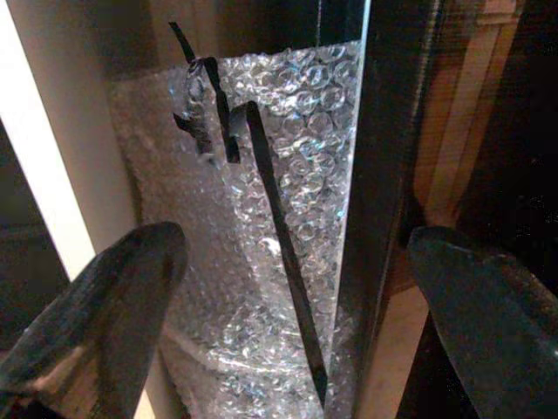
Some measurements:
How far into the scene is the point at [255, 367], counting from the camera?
223 mm.
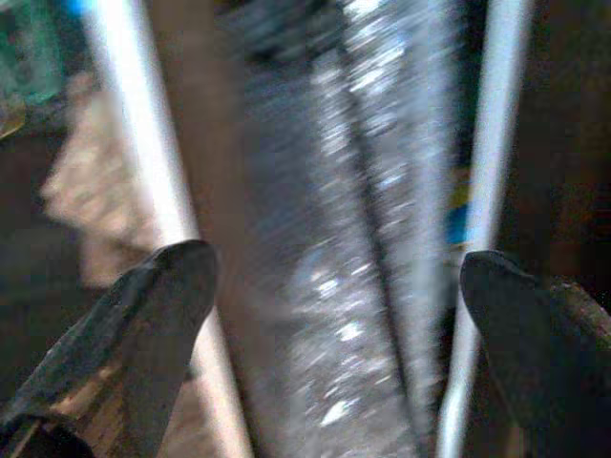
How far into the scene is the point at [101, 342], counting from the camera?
60 mm.
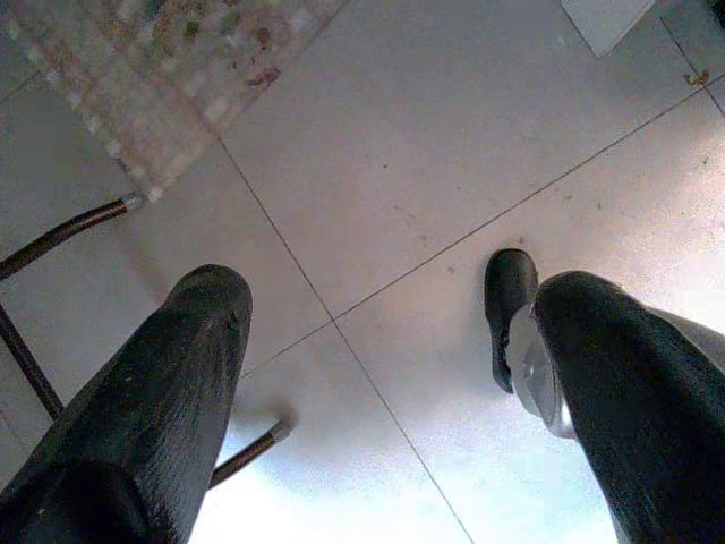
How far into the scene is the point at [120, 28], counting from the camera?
664 mm.
